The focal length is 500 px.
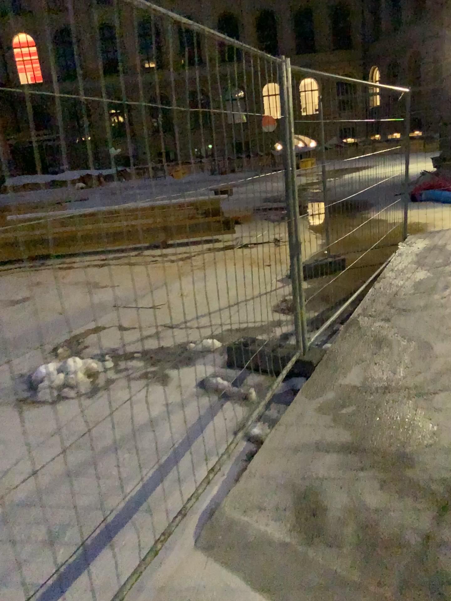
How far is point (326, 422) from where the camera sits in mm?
2625

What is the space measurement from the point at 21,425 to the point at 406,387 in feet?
6.68

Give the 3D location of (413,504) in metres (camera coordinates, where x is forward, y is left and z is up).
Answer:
(1.99, -0.75, -0.84)

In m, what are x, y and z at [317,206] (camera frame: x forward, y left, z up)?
(3.36, -0.62, 0.59)

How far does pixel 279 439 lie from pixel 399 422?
0.62 metres

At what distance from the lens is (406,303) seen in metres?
4.05

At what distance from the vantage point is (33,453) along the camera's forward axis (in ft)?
8.72

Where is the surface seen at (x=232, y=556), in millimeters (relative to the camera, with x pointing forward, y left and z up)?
(1874, -30, -985)

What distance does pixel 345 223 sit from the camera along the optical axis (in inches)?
160

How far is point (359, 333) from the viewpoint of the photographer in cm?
368

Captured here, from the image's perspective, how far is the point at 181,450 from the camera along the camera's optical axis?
6.88 feet

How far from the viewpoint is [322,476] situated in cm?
223

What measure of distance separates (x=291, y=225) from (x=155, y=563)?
1.51 m

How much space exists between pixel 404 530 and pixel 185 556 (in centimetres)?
83

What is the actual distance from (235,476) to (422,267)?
10.7 feet

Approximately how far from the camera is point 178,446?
2.11 m

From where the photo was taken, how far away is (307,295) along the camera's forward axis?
3408mm
